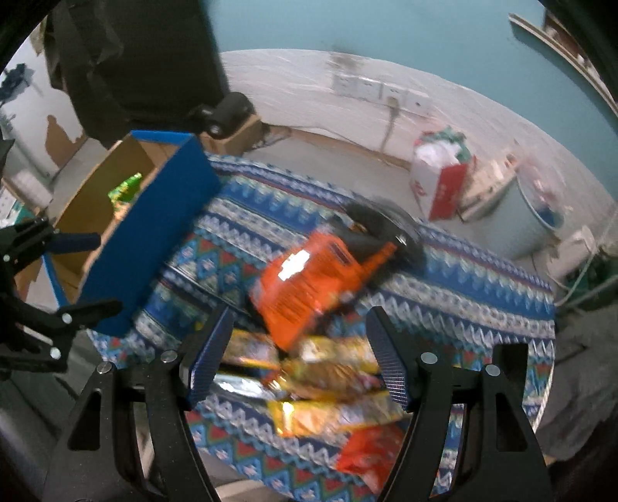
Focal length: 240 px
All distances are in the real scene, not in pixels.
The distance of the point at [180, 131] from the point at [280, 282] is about 882 millimeters.
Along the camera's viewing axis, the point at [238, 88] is 850 millimeters out.
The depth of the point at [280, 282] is 225 millimeters.
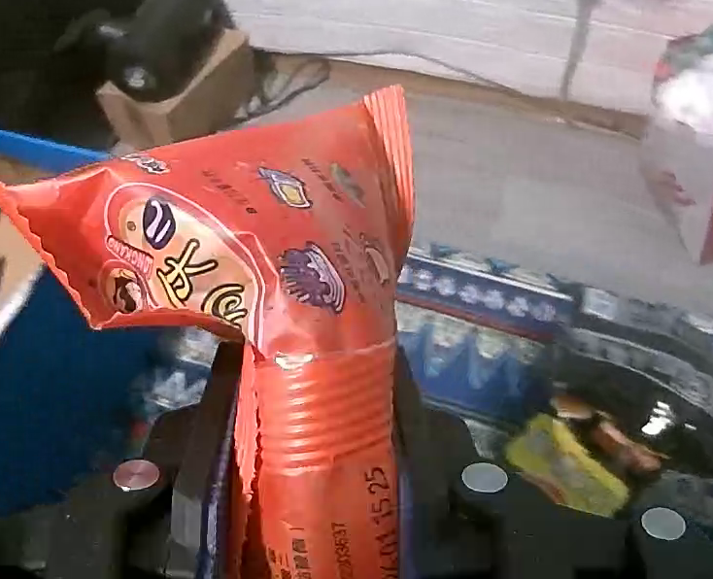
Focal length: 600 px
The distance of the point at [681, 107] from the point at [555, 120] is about 324 millimeters.
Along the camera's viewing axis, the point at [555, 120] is 876 millimeters out.
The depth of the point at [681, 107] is 563 millimeters.
